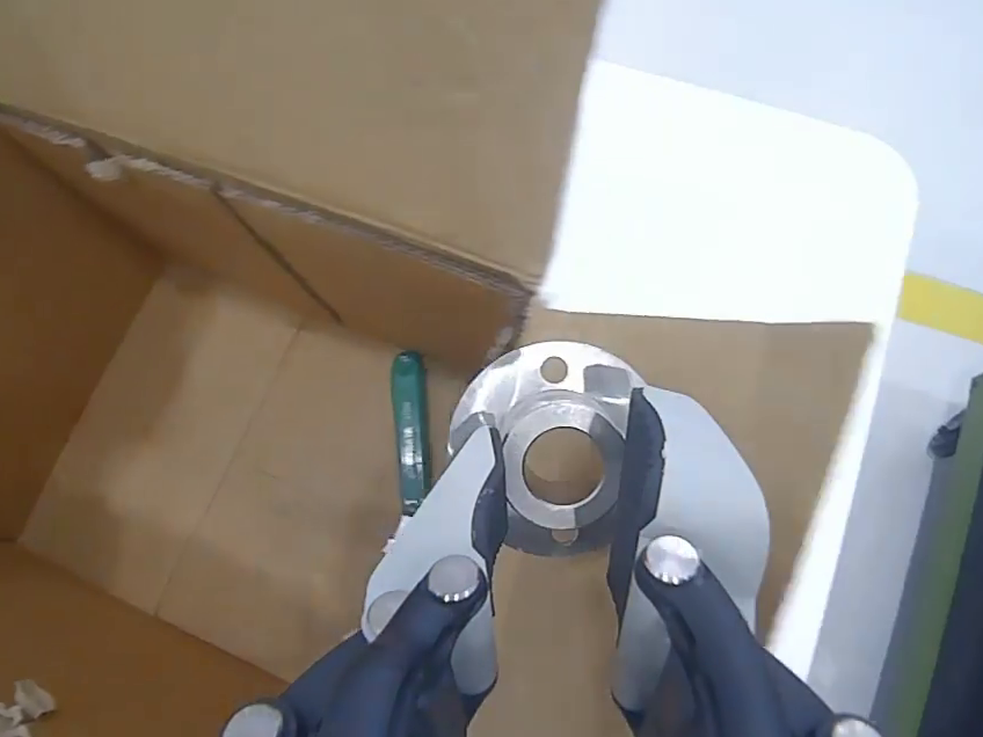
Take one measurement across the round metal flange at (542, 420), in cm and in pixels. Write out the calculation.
True size ≈ 5.2 cm
Endpoints: (515, 547), (560, 342)
Apparent size = √((560 - 515)² + (547 - 342)²) = 210 px
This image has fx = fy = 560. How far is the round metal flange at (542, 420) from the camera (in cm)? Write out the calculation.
Distance from the camera = focal length · true size / apparent size = 560 · 5.2 / 210 = 13.9 cm
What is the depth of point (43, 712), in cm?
20.9
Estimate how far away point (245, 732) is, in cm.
6.9
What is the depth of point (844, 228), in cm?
38.8
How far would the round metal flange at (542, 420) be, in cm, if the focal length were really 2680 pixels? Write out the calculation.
Distance from the camera = focal length · true size / apparent size = 2680 · 5.2 / 210 = 66.4 cm
